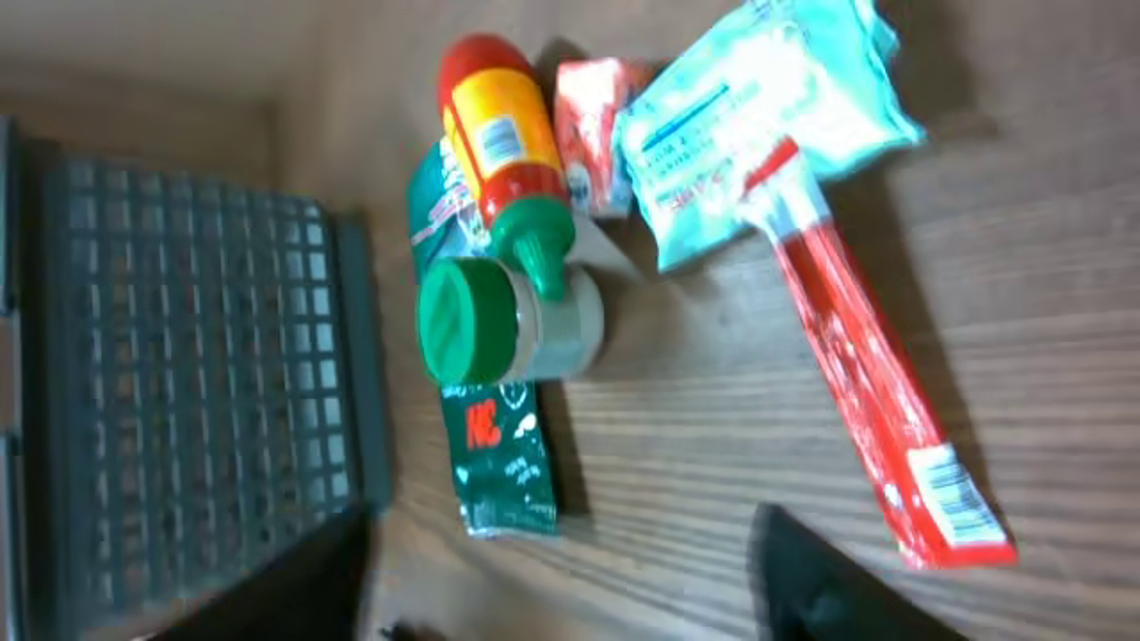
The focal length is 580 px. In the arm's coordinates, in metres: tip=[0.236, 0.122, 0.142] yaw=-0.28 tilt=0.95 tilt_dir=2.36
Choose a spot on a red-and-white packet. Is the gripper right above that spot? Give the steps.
Red-and-white packet: at (944, 524)
Spot straight below the gripper: (903, 425)
Error right in the image ≈ 0.010 m
Error up in the image ≈ -0.030 m
Image right, in the arm's axes = (cos(yaw), sin(yaw)) = (cos(-0.28), sin(-0.28)) = (0.961, -0.276)
Image up, in the arm's axes = (-sin(yaw), cos(yaw)) = (0.276, 0.961)
Move = error right · image right + error up · image up = 0.010 · (0.961, -0.276) + (-0.030) · (0.276, 0.961) = (0.001, -0.032) m
Goal = tip + move = (0.236, 0.122) + (0.001, -0.032) = (0.237, 0.090) m
Length of the move = √(0.001² + (-0.032)²) = 0.032 m
Lined up (within 0.02 m)? 0.032 ≥ 0.02, so no
